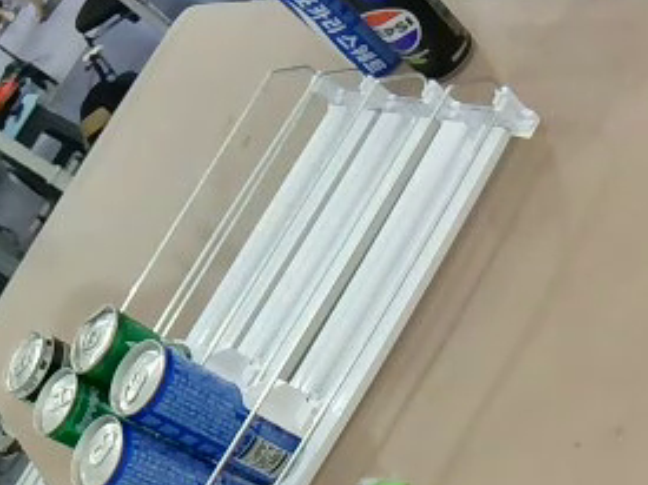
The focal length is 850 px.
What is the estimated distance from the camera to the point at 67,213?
109.8 cm

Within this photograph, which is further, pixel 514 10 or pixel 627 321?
pixel 514 10

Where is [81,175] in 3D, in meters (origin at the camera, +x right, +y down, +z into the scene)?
(-0.326, -0.093, 1.124)

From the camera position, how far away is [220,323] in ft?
2.38

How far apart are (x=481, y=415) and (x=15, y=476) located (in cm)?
253.6

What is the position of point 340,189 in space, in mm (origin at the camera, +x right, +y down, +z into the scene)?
(14, -44, 710)

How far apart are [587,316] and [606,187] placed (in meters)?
0.09

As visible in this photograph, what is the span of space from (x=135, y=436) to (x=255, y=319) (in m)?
0.21

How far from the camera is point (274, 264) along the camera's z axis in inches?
28.27

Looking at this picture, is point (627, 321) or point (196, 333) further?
point (196, 333)

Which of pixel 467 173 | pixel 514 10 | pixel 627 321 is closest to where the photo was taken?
pixel 627 321

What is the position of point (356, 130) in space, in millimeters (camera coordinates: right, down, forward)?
(30, -96, 735)

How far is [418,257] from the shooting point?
0.61 meters

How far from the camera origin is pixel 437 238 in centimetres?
60.3

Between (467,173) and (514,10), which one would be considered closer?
(467,173)

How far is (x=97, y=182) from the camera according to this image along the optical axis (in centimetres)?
107.9

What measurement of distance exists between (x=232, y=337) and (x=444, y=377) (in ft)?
0.73

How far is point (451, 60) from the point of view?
2.255ft

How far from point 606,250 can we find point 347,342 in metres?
0.20

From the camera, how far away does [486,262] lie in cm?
57.3

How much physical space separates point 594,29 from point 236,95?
0.44 meters

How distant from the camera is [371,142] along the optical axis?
0.71 metres

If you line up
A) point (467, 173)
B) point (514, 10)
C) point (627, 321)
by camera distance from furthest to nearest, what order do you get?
1. point (514, 10)
2. point (467, 173)
3. point (627, 321)
